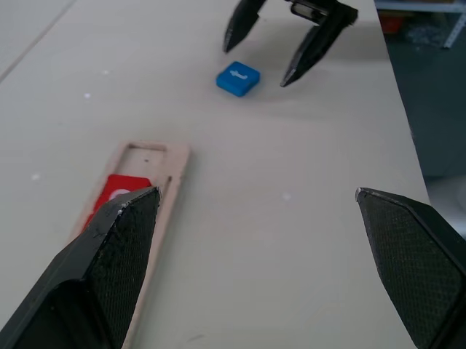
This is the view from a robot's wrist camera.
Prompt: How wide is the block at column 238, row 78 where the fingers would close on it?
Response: 31 mm.

